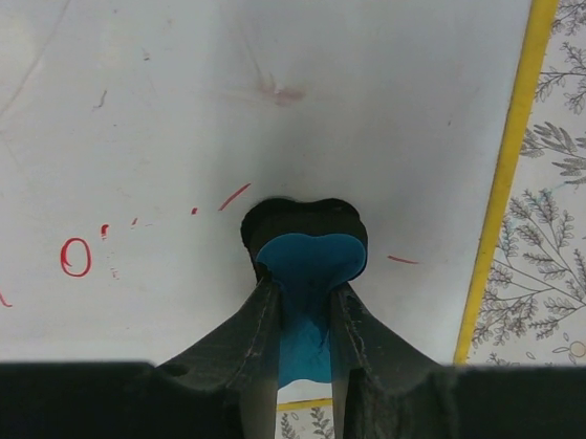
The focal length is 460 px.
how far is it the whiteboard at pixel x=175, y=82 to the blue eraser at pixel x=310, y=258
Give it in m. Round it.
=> 0.06 m
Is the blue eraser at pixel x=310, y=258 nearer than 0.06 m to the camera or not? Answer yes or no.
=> no
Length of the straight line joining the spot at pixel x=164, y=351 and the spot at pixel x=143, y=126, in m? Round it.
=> 0.10 m
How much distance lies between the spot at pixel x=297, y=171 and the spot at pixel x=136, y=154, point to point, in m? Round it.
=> 0.05 m
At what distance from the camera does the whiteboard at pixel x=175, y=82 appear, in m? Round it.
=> 0.12 m
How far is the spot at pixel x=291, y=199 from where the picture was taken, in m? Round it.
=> 0.14 m
